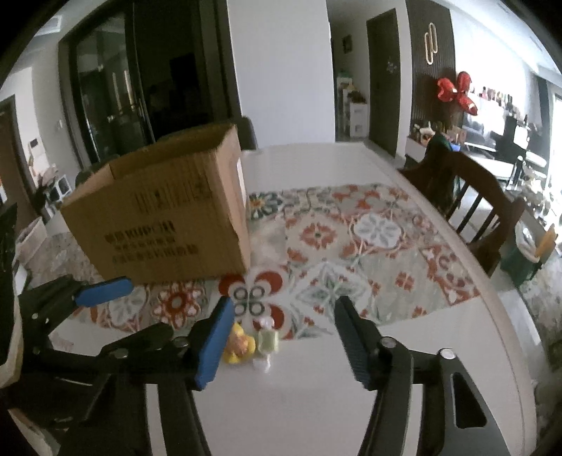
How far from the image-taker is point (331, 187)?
0.40 metres

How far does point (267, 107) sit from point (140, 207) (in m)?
1.27

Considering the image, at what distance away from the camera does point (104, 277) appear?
0.762 feet

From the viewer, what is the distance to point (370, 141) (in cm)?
294.8

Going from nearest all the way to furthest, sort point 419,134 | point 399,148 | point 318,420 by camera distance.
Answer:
point 318,420, point 419,134, point 399,148

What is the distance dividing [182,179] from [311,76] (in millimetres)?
1313

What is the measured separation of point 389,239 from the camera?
0.28 metres

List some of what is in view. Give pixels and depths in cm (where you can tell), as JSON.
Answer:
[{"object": "small green bin", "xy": [523, 259]}, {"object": "yellow-wrapped snack", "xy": [240, 345], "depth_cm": 17.3}, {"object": "dark wooden chair", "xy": [481, 182]}, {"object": "floral mat", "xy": [351, 245], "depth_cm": 27.7}, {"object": "pale green candy", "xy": [268, 339], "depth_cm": 18.2}, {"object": "white table", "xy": [351, 403], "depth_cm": 13.7}]

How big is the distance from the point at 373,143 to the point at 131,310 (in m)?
3.48

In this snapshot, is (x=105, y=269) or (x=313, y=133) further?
(x=313, y=133)

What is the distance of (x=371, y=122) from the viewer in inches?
111.71

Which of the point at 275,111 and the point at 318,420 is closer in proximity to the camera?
the point at 318,420

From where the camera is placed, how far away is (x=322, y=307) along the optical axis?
0.21 m

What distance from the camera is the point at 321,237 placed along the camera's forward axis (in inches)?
11.55

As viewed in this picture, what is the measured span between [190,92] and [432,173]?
5.310 ft

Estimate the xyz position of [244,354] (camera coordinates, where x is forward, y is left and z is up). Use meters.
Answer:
(0.170, 0.035, -0.099)

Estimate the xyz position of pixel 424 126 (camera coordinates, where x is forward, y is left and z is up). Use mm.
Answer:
(1761, -1528, 1257)

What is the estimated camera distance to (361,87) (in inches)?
106.61
